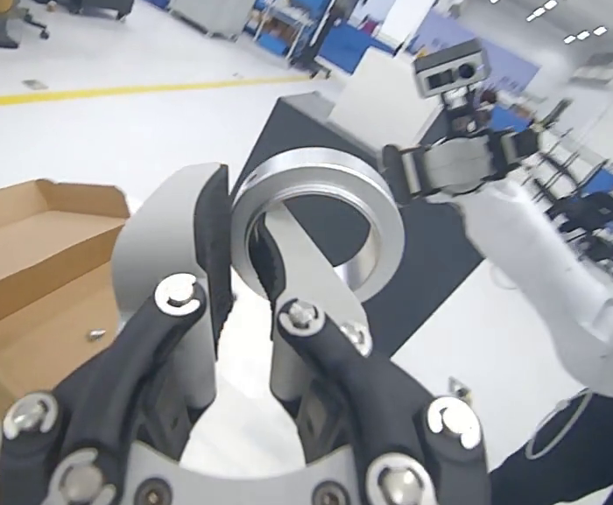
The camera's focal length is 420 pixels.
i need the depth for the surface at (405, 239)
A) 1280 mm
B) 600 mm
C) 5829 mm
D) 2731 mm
A

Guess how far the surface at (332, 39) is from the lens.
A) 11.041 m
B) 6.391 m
B

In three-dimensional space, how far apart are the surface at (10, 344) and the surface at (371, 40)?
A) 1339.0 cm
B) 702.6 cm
B

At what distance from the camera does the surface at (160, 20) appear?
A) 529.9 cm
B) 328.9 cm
A

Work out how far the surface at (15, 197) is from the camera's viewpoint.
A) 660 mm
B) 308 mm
A

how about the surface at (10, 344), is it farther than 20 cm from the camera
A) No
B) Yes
B

